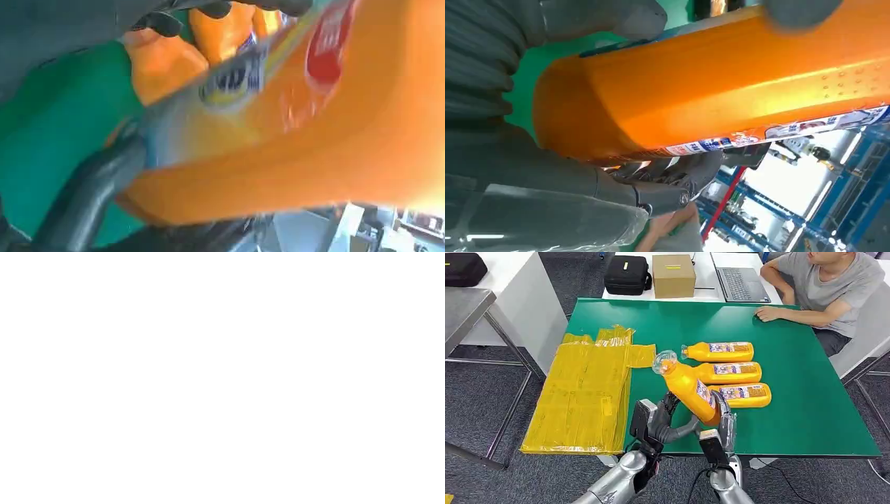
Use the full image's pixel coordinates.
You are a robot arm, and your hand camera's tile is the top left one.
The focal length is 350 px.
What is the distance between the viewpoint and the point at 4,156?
0.811ft

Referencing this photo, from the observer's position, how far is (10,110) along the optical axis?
24.4 cm

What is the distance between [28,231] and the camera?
276 mm

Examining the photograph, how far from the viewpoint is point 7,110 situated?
9.53 inches

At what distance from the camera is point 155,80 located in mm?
308

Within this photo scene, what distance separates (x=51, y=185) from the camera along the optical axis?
28.4 cm
